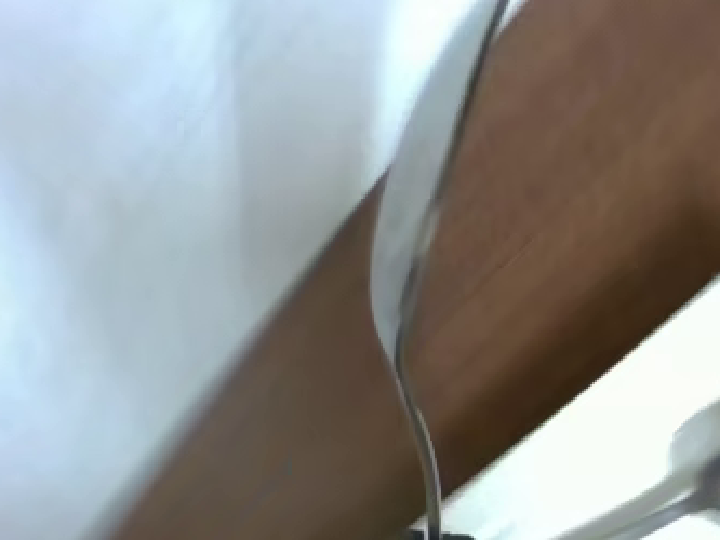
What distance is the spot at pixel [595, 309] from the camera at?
about 11.6 in
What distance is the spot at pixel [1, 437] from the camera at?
about 16.2 in
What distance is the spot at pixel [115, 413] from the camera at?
about 17.8 in
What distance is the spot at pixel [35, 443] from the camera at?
about 17.2 in
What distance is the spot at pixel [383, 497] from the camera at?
about 14.9 in
